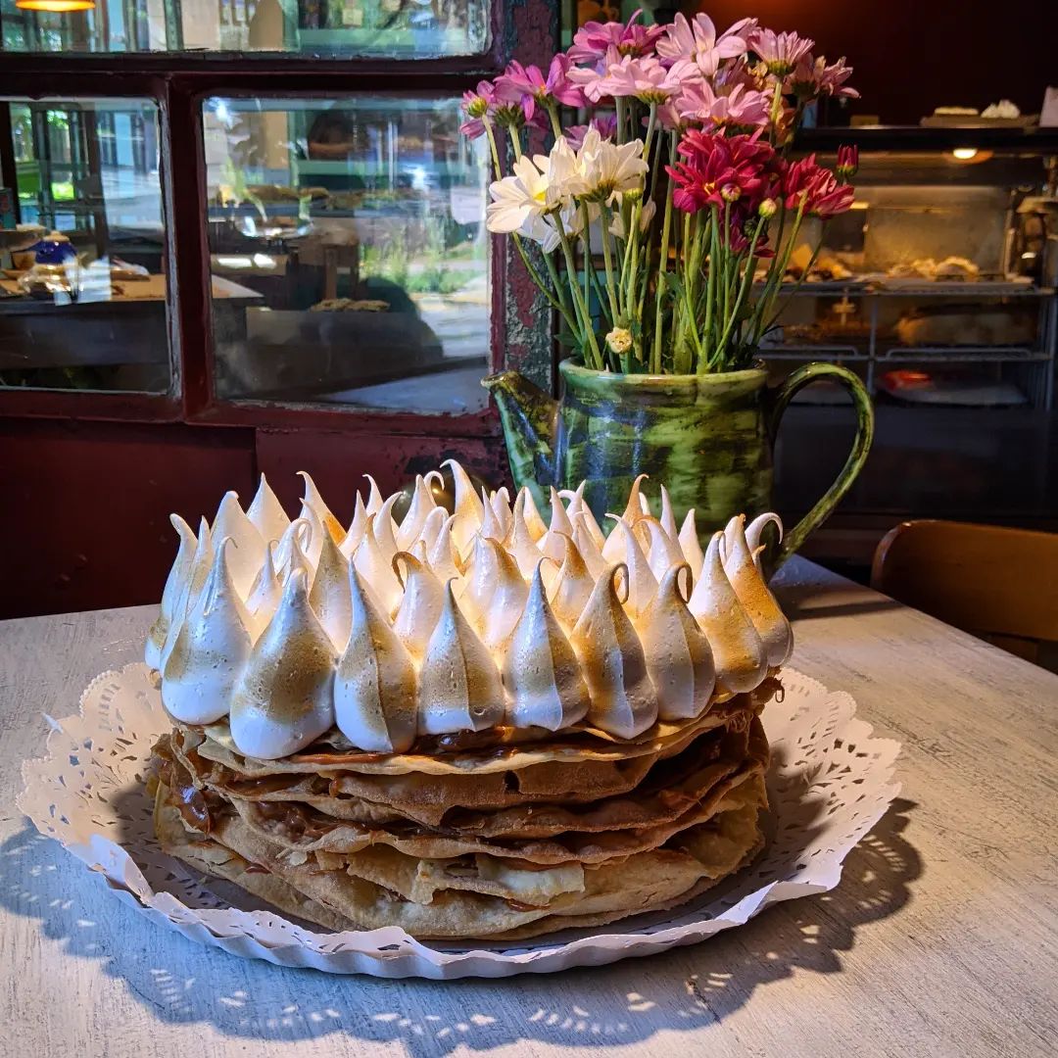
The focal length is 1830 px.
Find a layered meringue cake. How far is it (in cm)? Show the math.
Location: (463, 706)
Edges: (168, 706), (759, 706)
Apparent span = 759 - 168 = 591 px
True span ~ 24.0 cm
Distance = focal length * true span / apparent span = 1830 * 24.0 / 591 = 74.3 cm
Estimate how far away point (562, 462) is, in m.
1.074
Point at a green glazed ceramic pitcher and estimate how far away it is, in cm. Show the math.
Location: (669, 439)
Edges: (504, 430), (865, 452)
Apparent span = sqrt((865 - 504)**2 + (452 - 430)**2) = 362 px
True span ~ 20.7 cm
Distance = focal length * true span / apparent span = 1830 * 20.7 / 362 = 104.6 cm
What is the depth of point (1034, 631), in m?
1.261
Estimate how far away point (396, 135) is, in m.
1.463
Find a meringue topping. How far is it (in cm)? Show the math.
Location: (457, 643)
Edges: (150, 632), (780, 610)
Apparent span = sqrt((780 - 150)**2 + (632 - 610)**2) = 630 px
True span ~ 25.8 cm
Distance = focal length * true span / apparent span = 1830 * 25.8 / 630 = 74.9 cm
